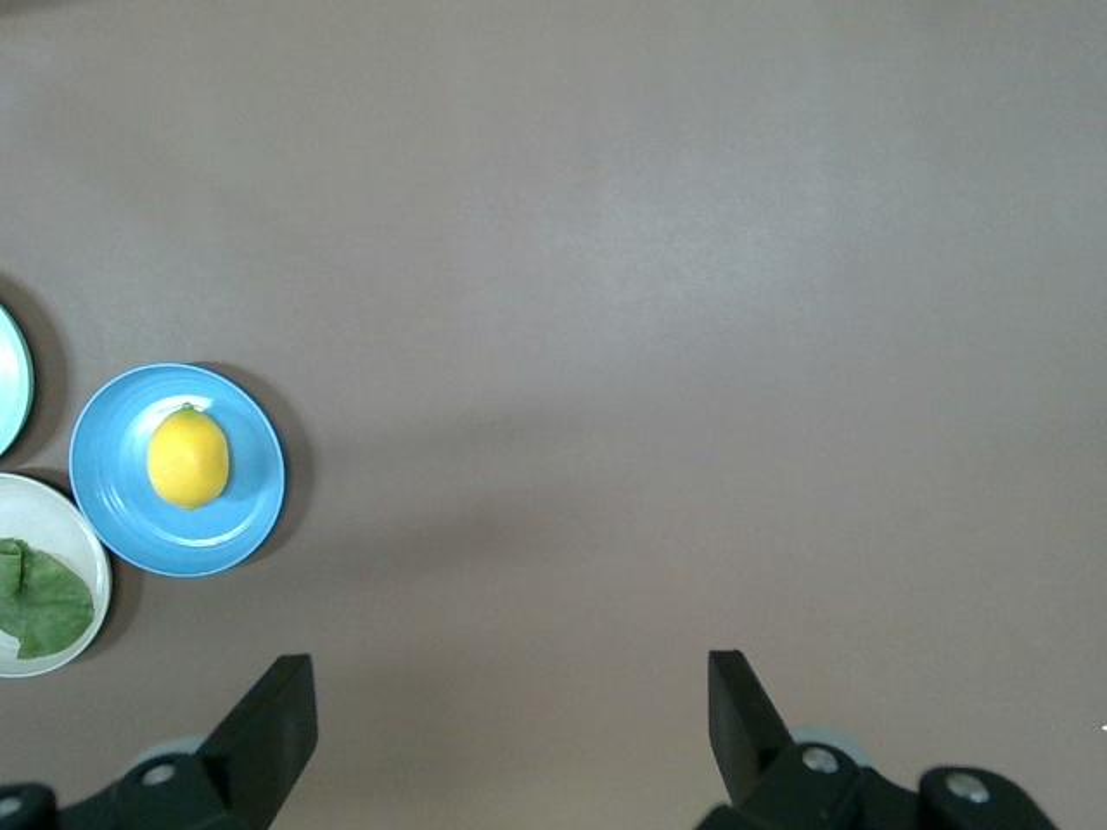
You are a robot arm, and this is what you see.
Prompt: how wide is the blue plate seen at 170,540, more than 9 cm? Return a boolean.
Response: true

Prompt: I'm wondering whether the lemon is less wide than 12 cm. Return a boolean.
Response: true

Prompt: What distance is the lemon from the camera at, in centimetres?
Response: around 56.6 cm

